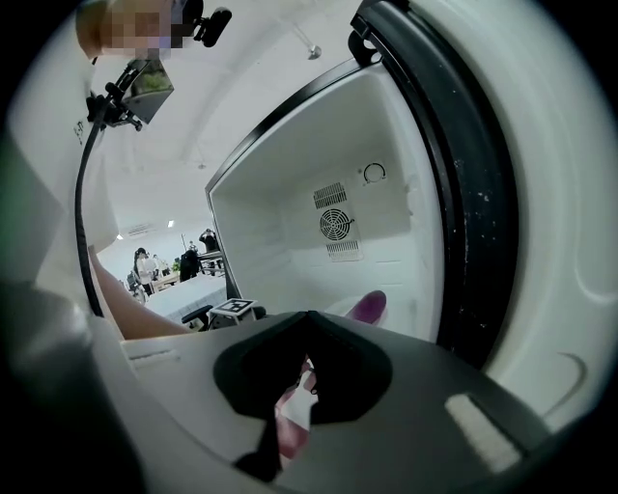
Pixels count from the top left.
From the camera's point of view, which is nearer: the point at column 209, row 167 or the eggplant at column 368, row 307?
eggplant at column 368, row 307
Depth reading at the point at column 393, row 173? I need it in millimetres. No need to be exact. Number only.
266
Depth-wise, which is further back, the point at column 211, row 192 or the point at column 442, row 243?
point at column 211, row 192
